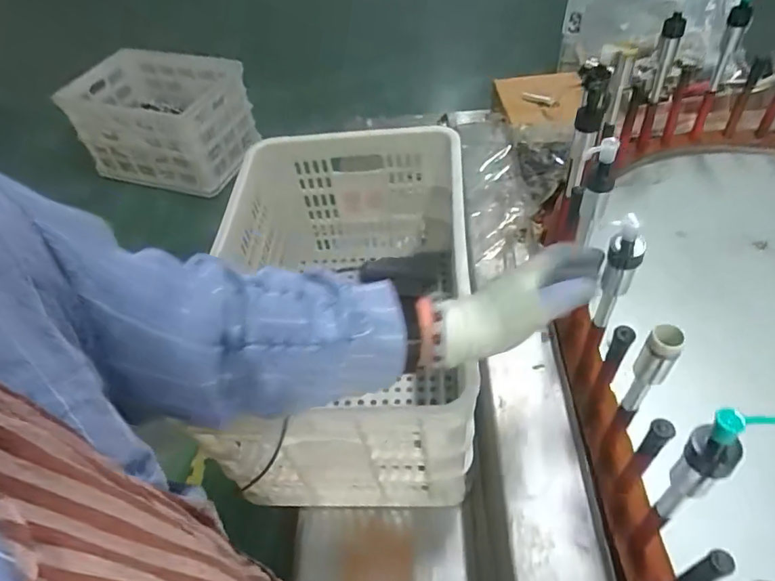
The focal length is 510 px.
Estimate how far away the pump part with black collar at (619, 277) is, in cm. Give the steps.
Edges: (634, 213), (601, 329)
Actual span ~ 11.9 cm
Span in the image = sqrt((634 - 601)**2 + (329 - 213)**2) = 121 px
Depth = focal length * actual span / span in the image = 510 * 11.9 / 121 = 50.2 cm
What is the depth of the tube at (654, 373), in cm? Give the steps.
Edges: (673, 325), (630, 412)
Actual span ~ 8.6 cm
Span in the image = sqrt((673 - 630)**2 + (412 - 325)**2) = 97 px
Depth = focal length * actual span / span in the image = 510 * 8.6 / 97 = 45.2 cm
